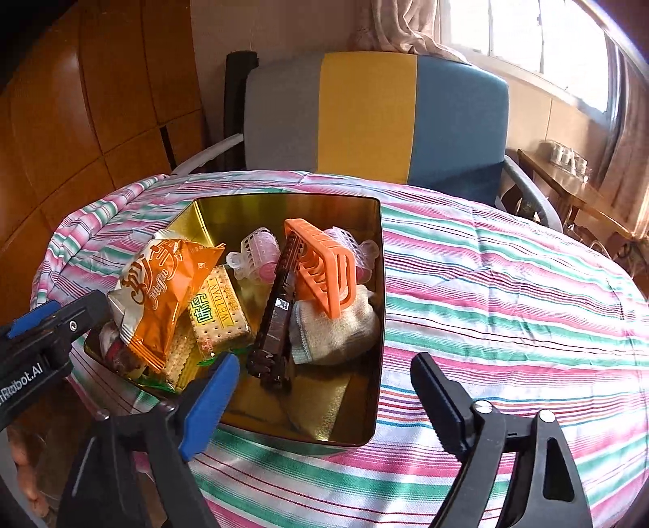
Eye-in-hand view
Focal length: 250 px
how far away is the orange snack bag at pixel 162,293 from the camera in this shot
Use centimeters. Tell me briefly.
Looks like 15.7 cm.
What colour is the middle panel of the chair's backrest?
The middle panel is yellow.
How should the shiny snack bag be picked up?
Pinch it gently by a sealed edge so the contents don't get crushed.
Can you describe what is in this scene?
A shiny open container filled with snack packets and small household items sits on a table with a striped cloth. Black gripper parts reach in from the lower edges of the photo. Behind the table are a chair, a curved wooden surface and a bright window.
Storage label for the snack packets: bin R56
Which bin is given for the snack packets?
Bin R56
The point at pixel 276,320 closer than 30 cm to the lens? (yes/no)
yes
